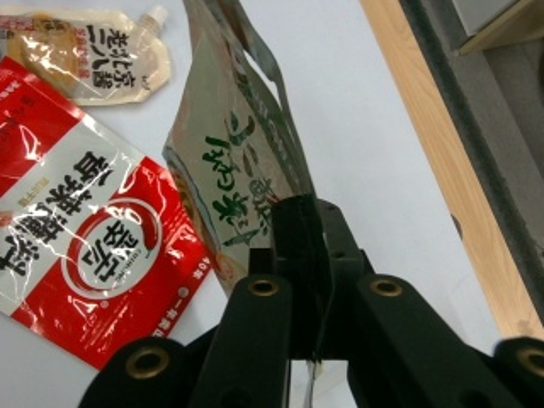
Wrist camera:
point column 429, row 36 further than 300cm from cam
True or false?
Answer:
False
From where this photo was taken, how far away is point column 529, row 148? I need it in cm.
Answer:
142.1cm
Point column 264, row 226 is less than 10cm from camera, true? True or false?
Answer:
False
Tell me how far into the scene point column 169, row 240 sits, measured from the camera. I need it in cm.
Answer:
30.7cm
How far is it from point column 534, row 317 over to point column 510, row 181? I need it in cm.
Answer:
107.0cm
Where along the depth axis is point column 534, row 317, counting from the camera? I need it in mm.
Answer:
456mm
